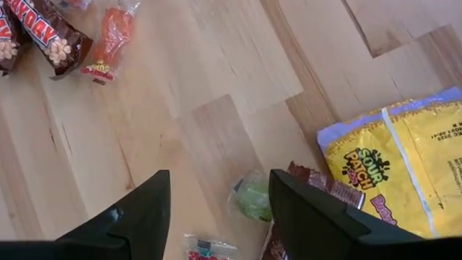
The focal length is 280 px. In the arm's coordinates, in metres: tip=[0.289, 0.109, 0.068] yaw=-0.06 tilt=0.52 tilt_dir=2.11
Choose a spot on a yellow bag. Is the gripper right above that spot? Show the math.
Yellow bag: pixel (407, 168)
Spot straight below the gripper: (253, 172)
Offset right in the picture ≈ 0.086 m
Offset up in the picture ≈ 0.004 m
Picture right, in the arm's axes = (cos(yaw), sin(yaw)) = (cos(-0.06), sin(-0.06)) = (0.998, -0.060)
Picture up, in the arm's axes = (-sin(yaw), cos(yaw)) = (0.060, 0.998)
Move = offset right · picture right + offset up · picture up = 0.086 · (0.998, -0.060) + 0.004 · (0.060, 0.998) = (0.086, -0.001) m
Goal = tip + move = (0.289, 0.109) + (0.086, -0.001) = (0.375, 0.108) m
Length of the move = √(0.086² + (-0.001)²) = 0.086 m
Lined up (within 0.02 m)? 0.086 ≥ 0.02, so no
